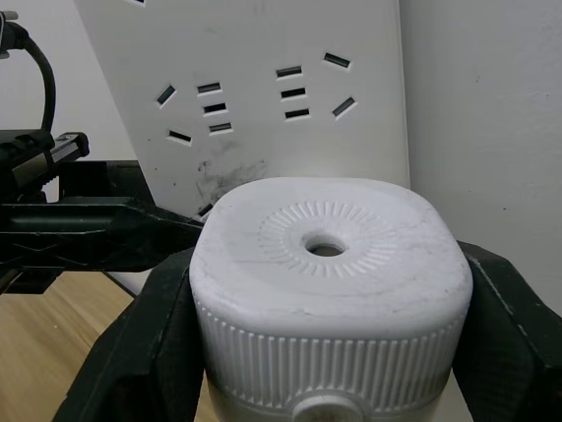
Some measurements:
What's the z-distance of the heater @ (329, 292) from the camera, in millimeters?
About 67 mm from the camera.
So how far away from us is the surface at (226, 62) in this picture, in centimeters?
10.2 cm.
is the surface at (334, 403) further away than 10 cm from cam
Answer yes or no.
no
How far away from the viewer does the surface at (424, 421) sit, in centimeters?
About 7.5 cm.
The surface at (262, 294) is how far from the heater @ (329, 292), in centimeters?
approx 1.2 cm
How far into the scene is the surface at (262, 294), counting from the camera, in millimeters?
Its depth is about 66 mm.
